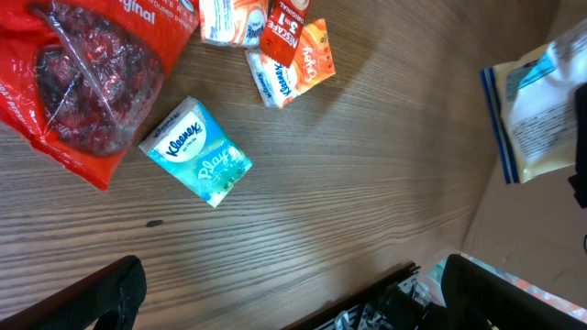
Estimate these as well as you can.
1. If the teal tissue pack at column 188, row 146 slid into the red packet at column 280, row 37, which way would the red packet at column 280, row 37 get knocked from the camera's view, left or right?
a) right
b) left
a
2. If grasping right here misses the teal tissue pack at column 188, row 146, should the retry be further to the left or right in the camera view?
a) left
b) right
a
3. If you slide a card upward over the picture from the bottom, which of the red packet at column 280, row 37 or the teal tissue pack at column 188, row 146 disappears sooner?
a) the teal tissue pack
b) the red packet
a
